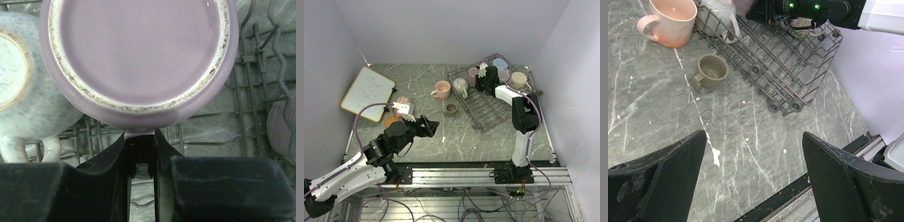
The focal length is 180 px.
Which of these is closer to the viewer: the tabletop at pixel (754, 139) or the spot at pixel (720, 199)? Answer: The spot at pixel (720, 199)
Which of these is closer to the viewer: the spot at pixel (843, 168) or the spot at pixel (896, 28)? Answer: The spot at pixel (843, 168)
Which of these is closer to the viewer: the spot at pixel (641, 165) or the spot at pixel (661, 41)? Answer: The spot at pixel (641, 165)
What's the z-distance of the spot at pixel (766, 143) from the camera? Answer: 44 cm
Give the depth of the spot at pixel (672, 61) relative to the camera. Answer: 40 cm
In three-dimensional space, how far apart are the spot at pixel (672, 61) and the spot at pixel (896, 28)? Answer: 44 cm
